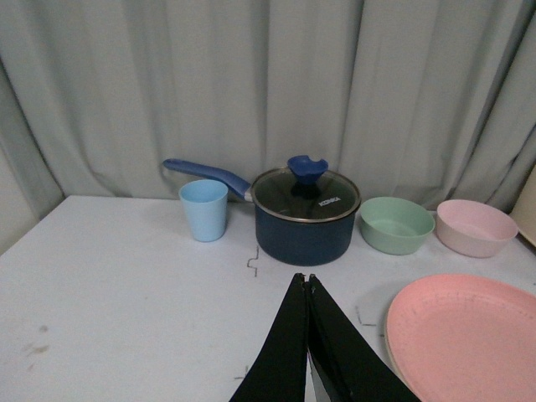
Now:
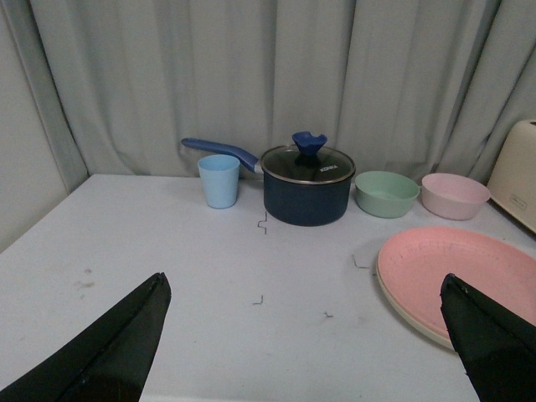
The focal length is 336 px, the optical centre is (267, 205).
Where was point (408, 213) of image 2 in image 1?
[421, 249]
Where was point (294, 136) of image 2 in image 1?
[290, 161]
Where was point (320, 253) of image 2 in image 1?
hidden
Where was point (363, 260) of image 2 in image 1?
[368, 314]
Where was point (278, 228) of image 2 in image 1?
[271, 268]
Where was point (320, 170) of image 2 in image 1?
[319, 204]
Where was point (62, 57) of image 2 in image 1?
[21, 69]
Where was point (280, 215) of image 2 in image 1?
[274, 252]
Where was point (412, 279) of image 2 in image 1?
[428, 344]
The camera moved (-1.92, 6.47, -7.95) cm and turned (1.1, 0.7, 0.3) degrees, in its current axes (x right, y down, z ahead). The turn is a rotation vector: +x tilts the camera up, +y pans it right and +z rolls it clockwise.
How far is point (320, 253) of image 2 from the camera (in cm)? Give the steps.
Same point in image 1: hidden, so can't triangulate
Estimated depth ≈ 51.9 cm
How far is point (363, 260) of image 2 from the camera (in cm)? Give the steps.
Same point in image 1: (368, 314)
Lens distortion: small
With the camera's turn undone = (368, 314) rotated by (-1.1, -0.7, -0.3) degrees = (365, 320)
Parallax in y = 320 - 260 = 60 px
Pixels from centre = 320 - 205 = 115 px
Depth = (focal length · move down - pixels from centre · move ahead) / parallax = (336 · 6.47 - 115 · (-7.95)) / 60 = (2173.92 - (-914.25)) / 60 = 3088.17 / 60 = 51.5 cm
